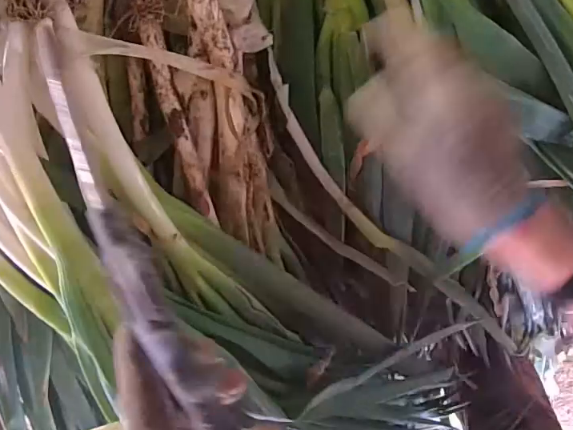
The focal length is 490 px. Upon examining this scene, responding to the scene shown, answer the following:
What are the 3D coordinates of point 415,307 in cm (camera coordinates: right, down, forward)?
(17.7, 13.3, 67.2)

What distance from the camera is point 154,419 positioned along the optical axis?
22.8cm

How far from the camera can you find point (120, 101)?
50.4 cm

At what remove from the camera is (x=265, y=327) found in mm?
528

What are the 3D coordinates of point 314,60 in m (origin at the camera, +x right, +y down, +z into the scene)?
(0.029, -0.174, 0.537)

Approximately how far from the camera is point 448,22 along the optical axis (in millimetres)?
460

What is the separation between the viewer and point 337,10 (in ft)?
1.70

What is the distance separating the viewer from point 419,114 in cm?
29.7

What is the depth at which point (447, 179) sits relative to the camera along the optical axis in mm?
290

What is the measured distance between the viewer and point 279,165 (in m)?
0.60

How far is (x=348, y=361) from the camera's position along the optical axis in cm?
59.9

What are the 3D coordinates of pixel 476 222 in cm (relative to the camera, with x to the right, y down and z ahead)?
(12.0, 0.7, 29.7)
